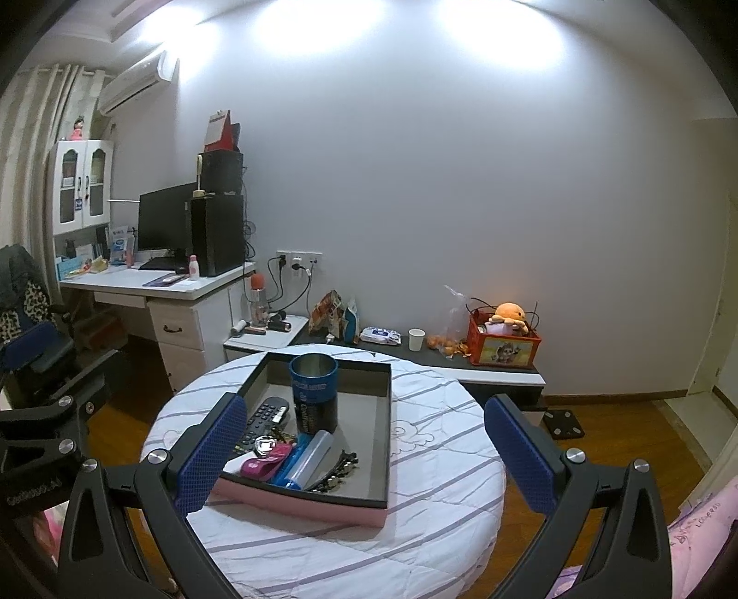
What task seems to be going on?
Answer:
Picking up or sorting small items in a box
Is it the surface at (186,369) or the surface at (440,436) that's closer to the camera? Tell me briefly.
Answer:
It looks like the surface at (440,436) is nearer.
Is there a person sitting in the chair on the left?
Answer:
No, nobody is sitting in the chair.
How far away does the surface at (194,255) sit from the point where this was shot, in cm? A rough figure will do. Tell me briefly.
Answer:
I'd say 109 cm.
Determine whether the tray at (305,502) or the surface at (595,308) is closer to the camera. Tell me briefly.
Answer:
the tray at (305,502)
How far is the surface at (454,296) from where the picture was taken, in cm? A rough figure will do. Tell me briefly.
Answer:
About 137 cm from the camera.
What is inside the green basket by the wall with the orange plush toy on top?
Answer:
The basket is red-orange, not green.
